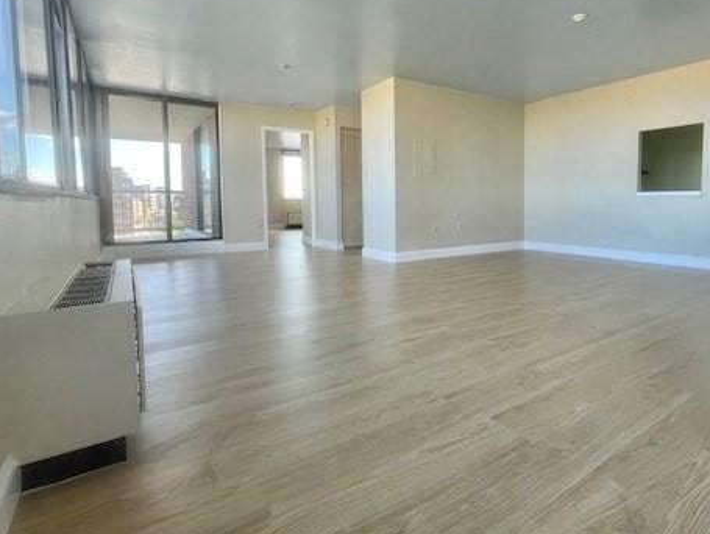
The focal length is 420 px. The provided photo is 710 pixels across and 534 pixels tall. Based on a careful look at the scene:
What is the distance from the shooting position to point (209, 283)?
4645 millimetres

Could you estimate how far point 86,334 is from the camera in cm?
146

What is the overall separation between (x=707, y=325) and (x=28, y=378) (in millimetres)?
3456

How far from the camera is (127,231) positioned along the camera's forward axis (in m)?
6.98

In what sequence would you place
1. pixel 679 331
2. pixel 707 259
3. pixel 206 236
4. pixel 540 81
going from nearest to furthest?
pixel 679 331 → pixel 707 259 → pixel 540 81 → pixel 206 236

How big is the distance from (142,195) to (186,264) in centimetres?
167

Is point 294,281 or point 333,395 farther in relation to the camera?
point 294,281

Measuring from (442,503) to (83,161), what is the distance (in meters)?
5.02

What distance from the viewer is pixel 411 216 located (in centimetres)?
567

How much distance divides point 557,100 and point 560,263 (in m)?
2.67

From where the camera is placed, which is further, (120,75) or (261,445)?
(120,75)

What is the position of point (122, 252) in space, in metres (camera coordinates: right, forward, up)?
(-3.42, 6.84, 0.28)

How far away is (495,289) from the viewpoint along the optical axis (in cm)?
380

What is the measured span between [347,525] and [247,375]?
112cm

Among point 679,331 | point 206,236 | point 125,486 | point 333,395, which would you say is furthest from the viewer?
point 206,236

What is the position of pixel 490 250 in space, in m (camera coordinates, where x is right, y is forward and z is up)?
(2.22, 6.43, 0.28)

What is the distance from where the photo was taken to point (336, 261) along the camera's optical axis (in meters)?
5.90

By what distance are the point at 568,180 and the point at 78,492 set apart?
6391mm

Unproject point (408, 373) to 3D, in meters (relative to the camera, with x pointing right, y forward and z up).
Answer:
(0.28, 2.05, -0.51)

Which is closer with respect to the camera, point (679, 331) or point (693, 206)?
point (679, 331)

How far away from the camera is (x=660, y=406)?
1.60 meters

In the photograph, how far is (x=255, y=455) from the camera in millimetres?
1508

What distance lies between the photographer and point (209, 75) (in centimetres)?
558
